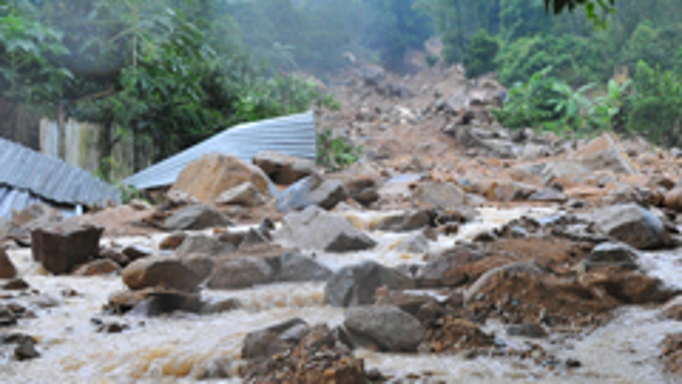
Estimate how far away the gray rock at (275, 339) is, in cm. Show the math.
Opposite edges: (241, 349), (310, 327)
Physical span: about 38.3 cm
Apparent span = sqrt((310 - 241)^2 + (349 - 327)^2) = 72 px
Focal length: about 790 px
Distance = focal length * physical span / apparent span = 790 * 38.3 / 72 = 420.2 cm
